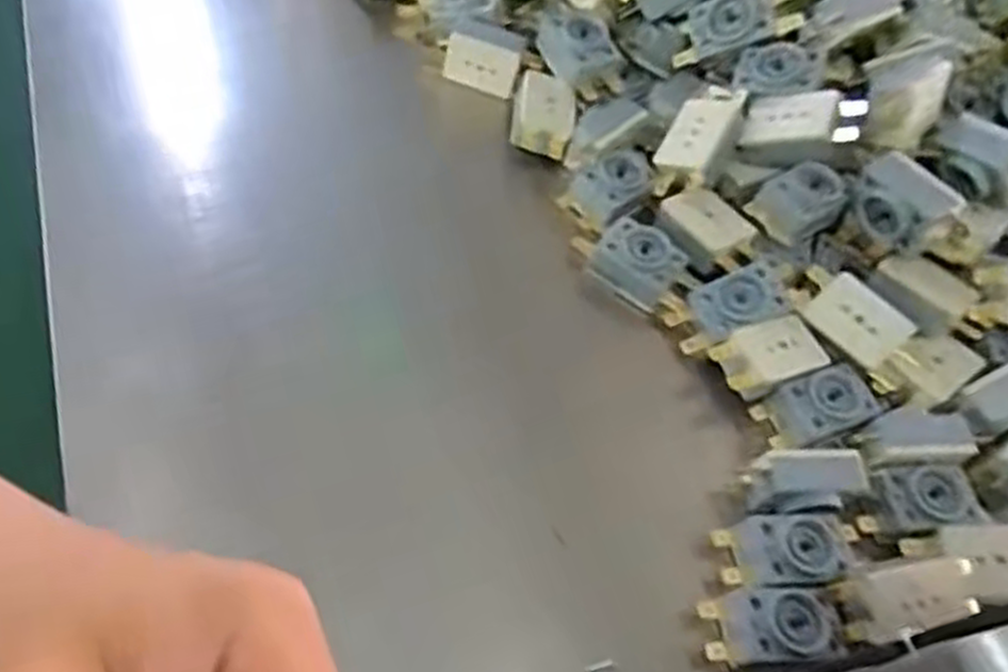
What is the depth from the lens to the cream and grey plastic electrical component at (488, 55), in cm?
42.5
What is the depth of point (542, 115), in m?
0.396
